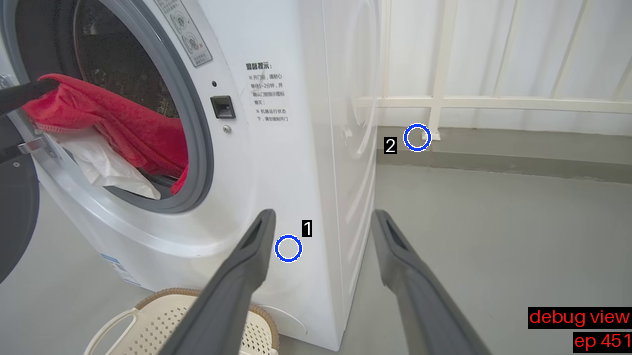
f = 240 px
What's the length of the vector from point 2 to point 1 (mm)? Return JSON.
{"result_mm": 1010}
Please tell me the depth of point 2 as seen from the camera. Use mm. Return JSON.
{"result_mm": 1117}
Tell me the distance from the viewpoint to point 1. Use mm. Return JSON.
{"result_mm": 314}
